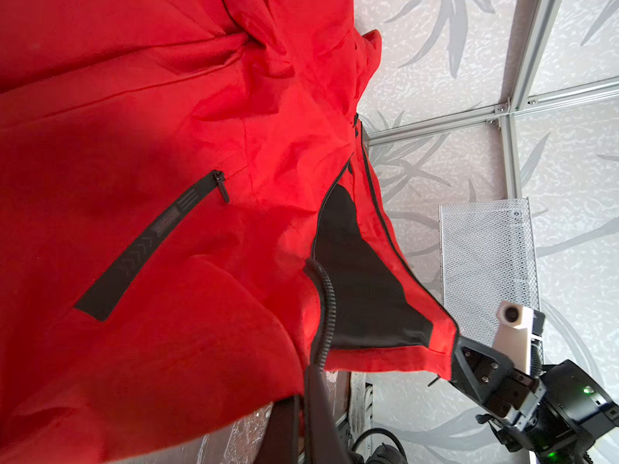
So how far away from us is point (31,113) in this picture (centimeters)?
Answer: 12.9 centimetres.
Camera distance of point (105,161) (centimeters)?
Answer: Depth: 16.1 centimetres.
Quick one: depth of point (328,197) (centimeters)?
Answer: Roughly 43.1 centimetres.
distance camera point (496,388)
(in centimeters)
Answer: 33.6 centimetres.
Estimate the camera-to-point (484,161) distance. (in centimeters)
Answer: Somewhere near 74.4 centimetres.
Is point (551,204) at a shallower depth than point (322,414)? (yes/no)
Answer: No.
